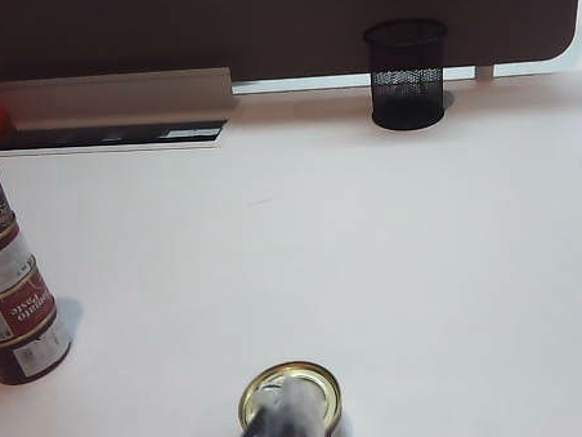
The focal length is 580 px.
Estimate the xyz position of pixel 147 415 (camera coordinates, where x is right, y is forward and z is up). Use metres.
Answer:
(-0.086, 0.369, -0.118)

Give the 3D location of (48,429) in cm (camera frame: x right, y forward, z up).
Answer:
(-14.6, 37.3, -12.7)

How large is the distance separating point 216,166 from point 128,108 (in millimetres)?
219

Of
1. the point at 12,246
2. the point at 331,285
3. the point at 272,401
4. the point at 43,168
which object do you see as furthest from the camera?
the point at 43,168

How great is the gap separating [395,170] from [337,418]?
312 mm

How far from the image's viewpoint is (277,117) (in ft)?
2.346

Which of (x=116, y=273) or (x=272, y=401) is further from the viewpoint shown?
(x=116, y=273)

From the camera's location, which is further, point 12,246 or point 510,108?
point 510,108

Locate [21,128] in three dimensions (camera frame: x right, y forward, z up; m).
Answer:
(-0.360, 0.810, 0.122)

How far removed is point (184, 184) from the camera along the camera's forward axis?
607 mm

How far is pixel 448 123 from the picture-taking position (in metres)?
0.637

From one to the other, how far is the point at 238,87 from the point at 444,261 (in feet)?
1.566

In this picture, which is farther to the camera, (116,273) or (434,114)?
(434,114)

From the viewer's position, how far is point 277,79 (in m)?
0.760

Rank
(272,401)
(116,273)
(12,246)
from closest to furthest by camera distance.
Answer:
(272,401)
(12,246)
(116,273)

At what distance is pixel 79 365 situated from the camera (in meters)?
0.415

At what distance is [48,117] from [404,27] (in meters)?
0.490

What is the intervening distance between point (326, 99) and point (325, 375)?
0.479 m

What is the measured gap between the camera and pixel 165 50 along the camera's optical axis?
0.764 m

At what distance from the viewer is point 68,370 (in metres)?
0.413

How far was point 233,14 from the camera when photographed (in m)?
0.718

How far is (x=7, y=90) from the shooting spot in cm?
80.4

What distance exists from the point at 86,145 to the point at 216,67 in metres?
0.188
